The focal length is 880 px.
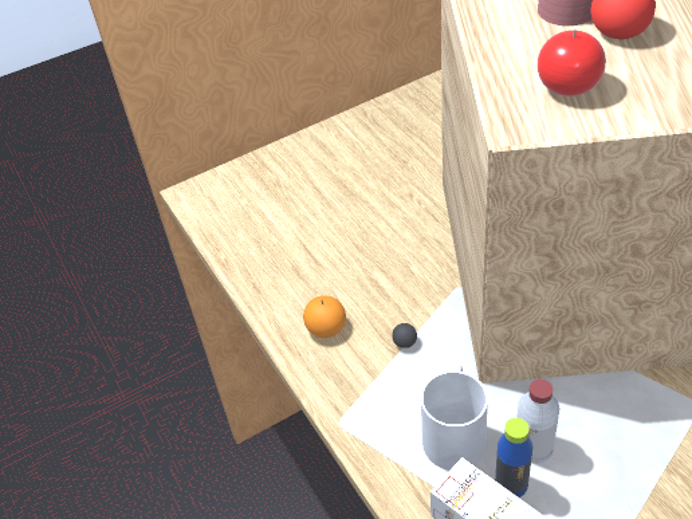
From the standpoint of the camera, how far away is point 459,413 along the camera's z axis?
50.77 inches

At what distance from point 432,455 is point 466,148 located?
0.434 meters

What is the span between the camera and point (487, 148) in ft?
3.342

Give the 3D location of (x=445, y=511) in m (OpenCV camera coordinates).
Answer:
(0.131, 0.330, 1.152)

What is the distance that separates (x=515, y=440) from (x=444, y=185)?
619 millimetres

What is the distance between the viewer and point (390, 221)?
1.596m

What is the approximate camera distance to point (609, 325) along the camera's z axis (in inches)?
49.21

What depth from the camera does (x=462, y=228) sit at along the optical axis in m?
1.381

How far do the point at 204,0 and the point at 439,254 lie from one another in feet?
1.961

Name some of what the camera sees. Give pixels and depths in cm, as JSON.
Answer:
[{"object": "bottle", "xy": [539, 419], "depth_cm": 116.5}, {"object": "ball", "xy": [404, 335], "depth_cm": 136.9}]

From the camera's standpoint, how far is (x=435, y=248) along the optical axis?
154.1 centimetres

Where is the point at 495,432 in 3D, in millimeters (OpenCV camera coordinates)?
(217, 251, 1279)

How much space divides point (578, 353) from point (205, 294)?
0.931 meters

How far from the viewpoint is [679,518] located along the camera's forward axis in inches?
46.00

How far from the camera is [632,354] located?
130.3 cm
